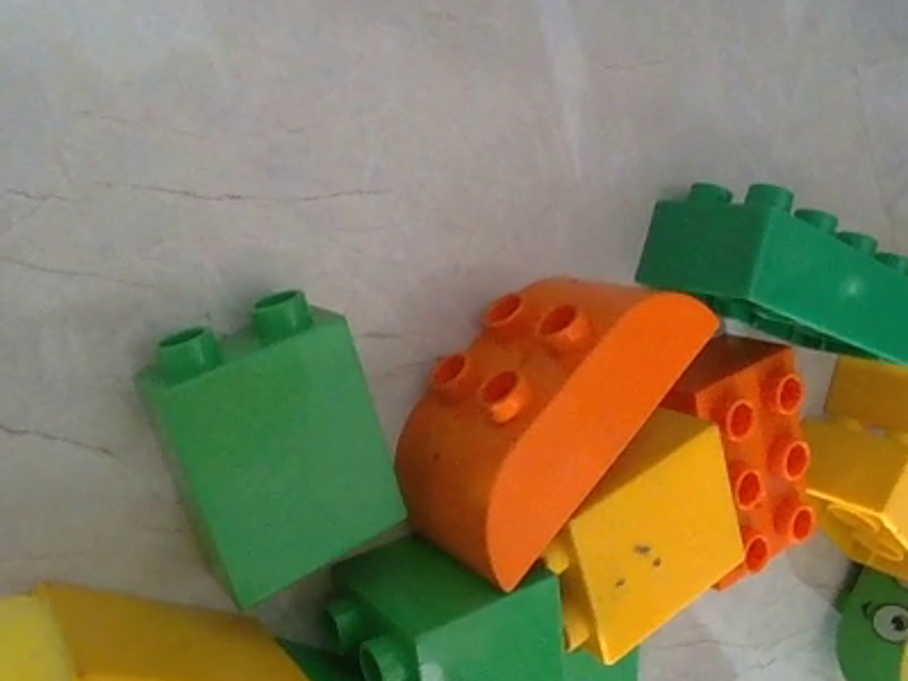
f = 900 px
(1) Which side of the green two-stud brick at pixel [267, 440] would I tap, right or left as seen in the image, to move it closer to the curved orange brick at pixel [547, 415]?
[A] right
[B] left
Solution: B
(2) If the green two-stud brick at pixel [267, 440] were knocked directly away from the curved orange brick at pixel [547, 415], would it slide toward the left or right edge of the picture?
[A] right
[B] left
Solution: B
